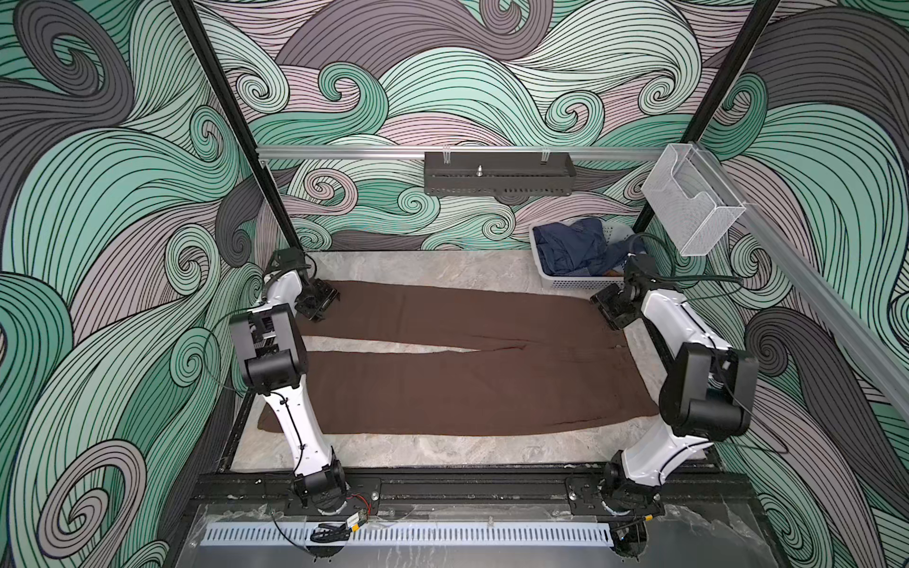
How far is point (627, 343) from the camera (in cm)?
100.1
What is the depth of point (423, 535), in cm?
70.5
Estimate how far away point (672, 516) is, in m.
0.73
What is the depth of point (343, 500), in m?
0.71
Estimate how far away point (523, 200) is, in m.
1.15
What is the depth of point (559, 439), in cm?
83.2
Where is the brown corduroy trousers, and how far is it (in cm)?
(559, 374), 92.8 cm
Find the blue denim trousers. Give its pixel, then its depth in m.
(578, 247), 1.148 m
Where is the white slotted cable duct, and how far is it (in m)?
(272, 532), 0.705 m
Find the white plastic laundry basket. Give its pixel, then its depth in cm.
(612, 231), 120.9 cm
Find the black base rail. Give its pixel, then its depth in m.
(621, 487), 0.650 m
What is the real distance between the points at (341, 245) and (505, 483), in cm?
93.7
